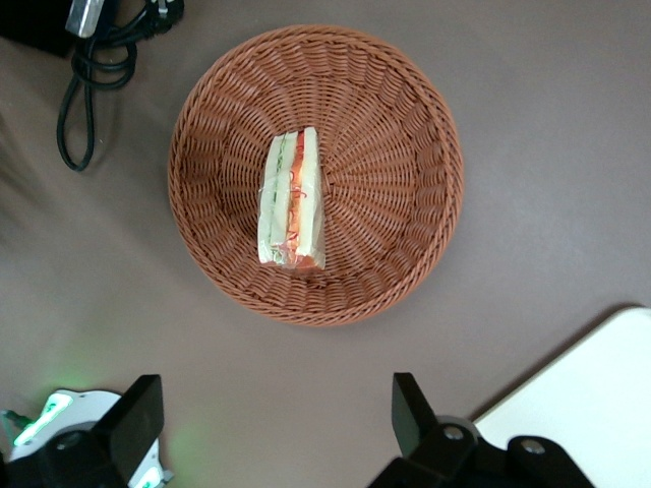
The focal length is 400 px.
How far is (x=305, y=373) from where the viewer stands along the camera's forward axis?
49.6cm

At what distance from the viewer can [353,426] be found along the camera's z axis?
505 millimetres

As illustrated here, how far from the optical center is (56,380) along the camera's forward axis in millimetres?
541

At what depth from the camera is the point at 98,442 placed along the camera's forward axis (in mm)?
109

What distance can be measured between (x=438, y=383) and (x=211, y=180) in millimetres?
359

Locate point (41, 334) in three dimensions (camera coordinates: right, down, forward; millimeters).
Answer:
(-387, 115, 528)

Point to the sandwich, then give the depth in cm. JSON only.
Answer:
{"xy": [293, 201], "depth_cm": 35.1}

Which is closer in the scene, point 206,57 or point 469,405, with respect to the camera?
point 206,57

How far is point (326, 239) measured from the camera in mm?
434

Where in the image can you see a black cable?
[86,113]

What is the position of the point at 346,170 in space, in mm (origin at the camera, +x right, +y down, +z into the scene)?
(19, -83, 413)

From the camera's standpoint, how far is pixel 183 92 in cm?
43.6

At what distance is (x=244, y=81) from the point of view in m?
0.394

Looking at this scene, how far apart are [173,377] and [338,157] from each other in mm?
359

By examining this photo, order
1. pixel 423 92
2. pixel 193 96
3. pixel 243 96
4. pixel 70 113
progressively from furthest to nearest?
pixel 70 113, pixel 243 96, pixel 193 96, pixel 423 92

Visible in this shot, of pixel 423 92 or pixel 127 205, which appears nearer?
pixel 423 92

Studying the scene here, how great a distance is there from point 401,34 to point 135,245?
38.7 cm

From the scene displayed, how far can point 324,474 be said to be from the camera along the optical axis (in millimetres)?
526

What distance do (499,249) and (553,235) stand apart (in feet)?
0.188
